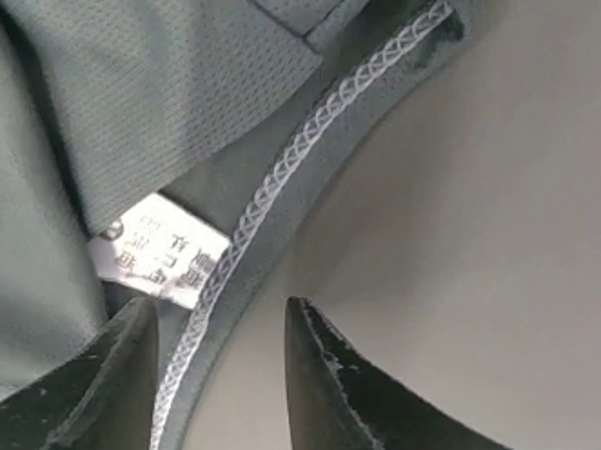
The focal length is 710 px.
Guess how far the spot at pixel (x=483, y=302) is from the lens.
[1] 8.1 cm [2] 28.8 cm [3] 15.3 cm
[3]
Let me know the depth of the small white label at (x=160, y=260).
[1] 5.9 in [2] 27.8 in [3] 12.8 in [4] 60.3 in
[1]
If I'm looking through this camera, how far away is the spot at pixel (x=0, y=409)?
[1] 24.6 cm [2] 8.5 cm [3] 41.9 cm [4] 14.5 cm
[2]
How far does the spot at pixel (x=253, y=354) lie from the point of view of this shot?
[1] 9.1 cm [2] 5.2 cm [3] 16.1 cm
[3]
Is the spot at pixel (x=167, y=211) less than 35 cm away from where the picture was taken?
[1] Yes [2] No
[1]
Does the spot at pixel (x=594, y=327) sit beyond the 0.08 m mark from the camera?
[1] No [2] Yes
[2]
